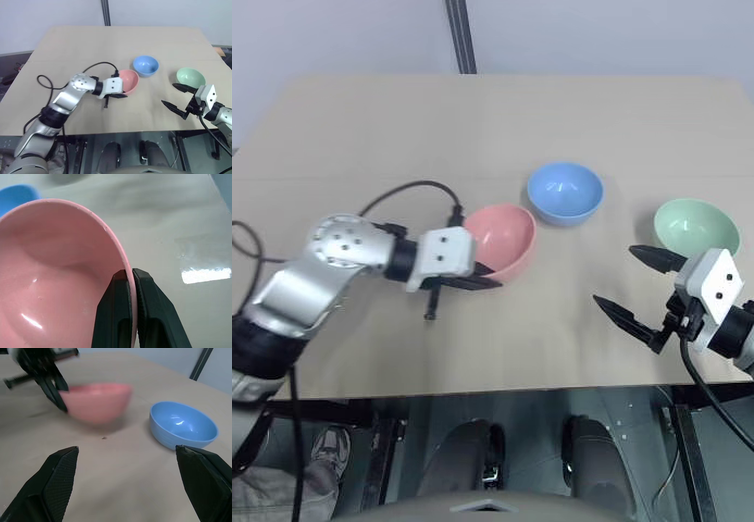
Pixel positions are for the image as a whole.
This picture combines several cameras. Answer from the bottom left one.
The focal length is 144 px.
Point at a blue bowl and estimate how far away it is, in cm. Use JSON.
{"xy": [183, 424], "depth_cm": 32.8}
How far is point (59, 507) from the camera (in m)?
0.068
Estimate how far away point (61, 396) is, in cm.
23.9
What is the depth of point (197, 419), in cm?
31.1
